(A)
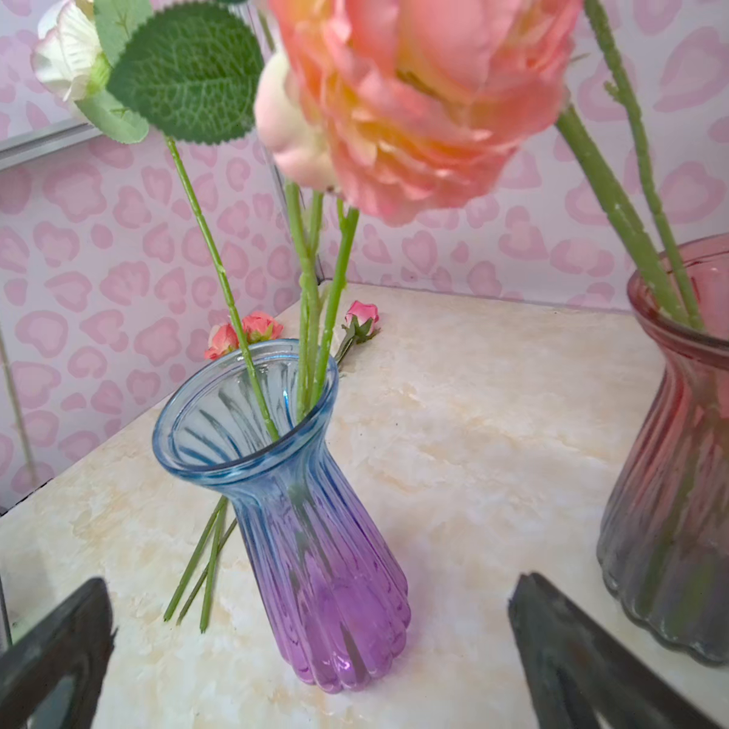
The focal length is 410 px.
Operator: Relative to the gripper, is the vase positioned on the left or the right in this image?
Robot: Right
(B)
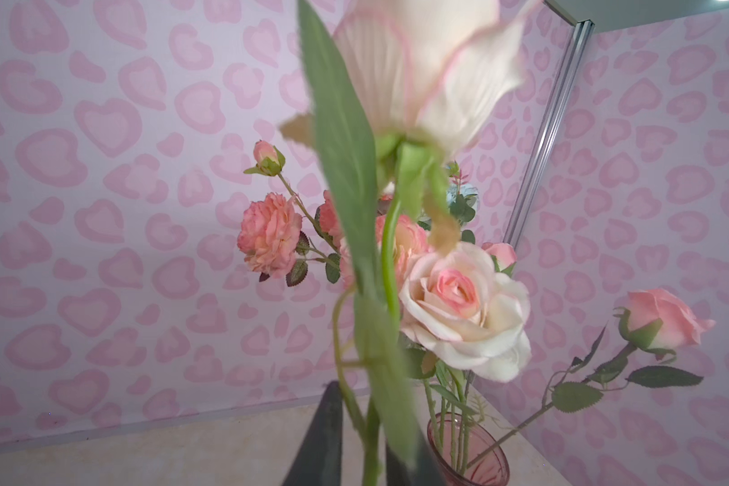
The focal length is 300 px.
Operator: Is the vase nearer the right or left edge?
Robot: Right
